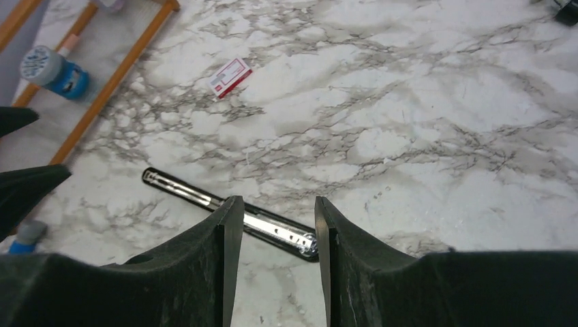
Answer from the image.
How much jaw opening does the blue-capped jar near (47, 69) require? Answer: 5.9 centimeters
